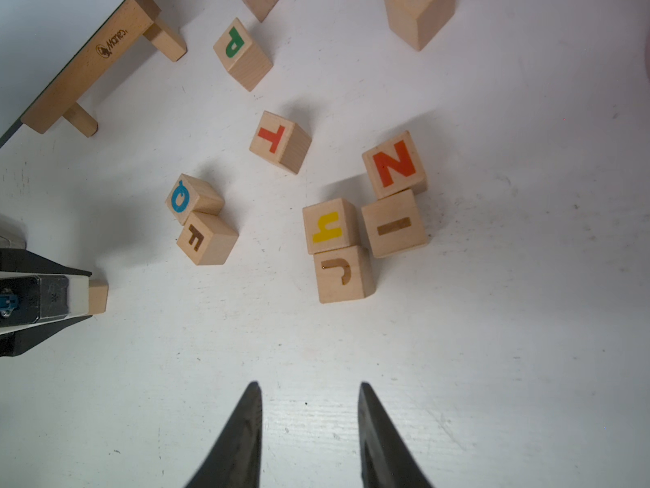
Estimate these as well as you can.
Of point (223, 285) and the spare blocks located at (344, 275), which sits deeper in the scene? Point (223, 285).
